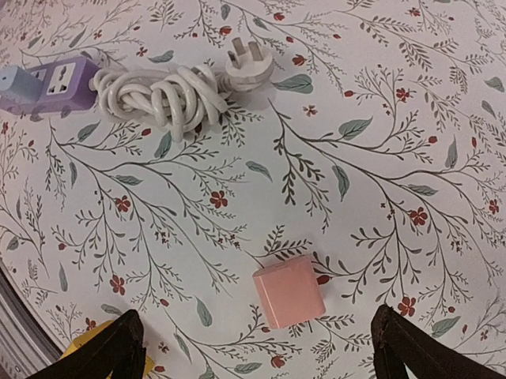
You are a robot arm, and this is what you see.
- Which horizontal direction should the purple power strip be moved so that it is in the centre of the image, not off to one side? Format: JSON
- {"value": "right"}
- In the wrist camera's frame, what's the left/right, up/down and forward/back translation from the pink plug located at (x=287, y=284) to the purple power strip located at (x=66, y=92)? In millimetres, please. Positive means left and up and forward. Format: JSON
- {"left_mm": 204, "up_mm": 156, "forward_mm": 34}
